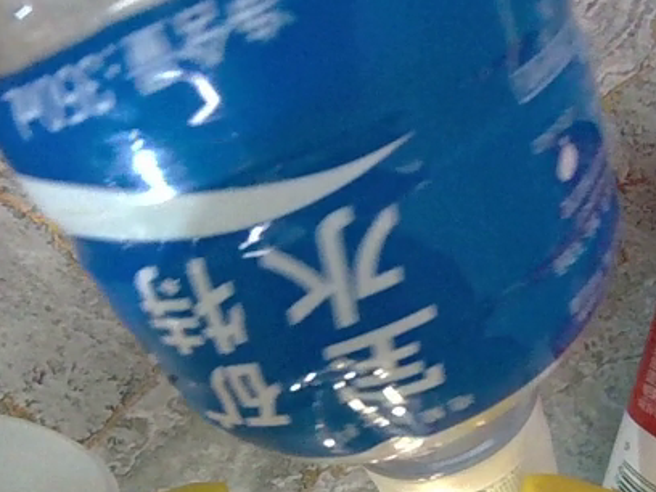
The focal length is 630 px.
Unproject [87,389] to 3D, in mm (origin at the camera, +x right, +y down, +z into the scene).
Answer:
(-43, 26, 114)

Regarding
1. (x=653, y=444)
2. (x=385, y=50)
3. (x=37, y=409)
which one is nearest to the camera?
(x=385, y=50)

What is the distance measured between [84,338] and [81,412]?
0.014m

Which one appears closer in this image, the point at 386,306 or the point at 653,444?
the point at 386,306

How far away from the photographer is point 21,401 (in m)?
0.113

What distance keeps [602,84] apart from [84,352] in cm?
10.8

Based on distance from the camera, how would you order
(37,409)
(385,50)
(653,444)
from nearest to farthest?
(385,50), (653,444), (37,409)

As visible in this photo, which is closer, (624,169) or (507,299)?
(507,299)

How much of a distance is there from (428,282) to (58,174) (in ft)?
0.120

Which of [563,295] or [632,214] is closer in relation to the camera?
[563,295]

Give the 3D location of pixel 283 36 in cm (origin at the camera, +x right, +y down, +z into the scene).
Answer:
(-0.4, -1.7, 5.2)

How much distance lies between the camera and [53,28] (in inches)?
4.29

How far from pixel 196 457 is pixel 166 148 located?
0.257 ft

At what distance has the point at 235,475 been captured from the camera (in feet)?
0.387

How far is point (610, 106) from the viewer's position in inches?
4.68

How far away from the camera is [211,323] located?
6.3 centimetres

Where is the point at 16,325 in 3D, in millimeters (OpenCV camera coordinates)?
(-54, 14, 112)

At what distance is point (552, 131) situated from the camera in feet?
0.201

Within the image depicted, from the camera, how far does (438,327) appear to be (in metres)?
0.063

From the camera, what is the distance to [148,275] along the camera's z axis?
6.2cm

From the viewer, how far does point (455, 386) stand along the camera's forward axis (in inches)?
2.67

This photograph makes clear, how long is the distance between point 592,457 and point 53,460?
10.1 centimetres

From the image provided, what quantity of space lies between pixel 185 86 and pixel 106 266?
0.070 ft
